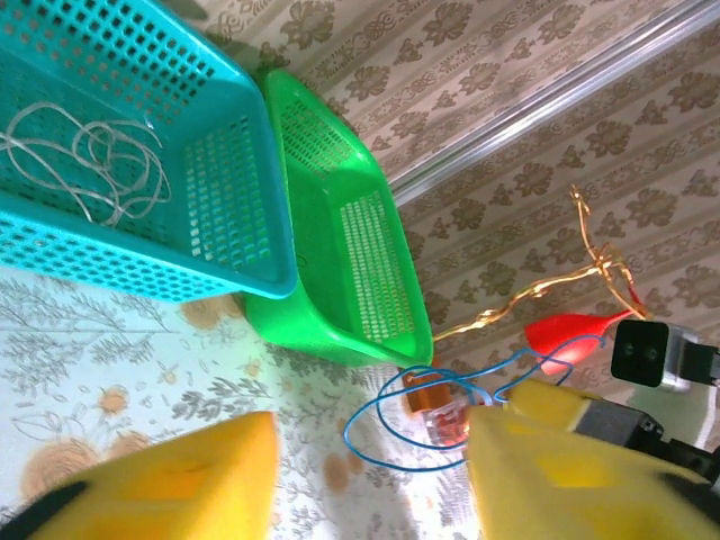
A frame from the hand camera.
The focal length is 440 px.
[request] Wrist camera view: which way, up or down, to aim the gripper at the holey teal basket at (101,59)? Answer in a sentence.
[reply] The gripper, to aim squarely at the holey teal basket at (101,59), must move in the image up.
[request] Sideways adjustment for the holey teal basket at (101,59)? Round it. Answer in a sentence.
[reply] Measured sideways from the fingers, the position of the holey teal basket at (101,59) is 0.23 meters to the left.
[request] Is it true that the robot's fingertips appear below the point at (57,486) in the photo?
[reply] No.
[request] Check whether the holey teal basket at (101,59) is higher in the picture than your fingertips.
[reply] Yes.
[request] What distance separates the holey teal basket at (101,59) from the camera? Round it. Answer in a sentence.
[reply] The scene depth at the holey teal basket at (101,59) is 0.38 meters.
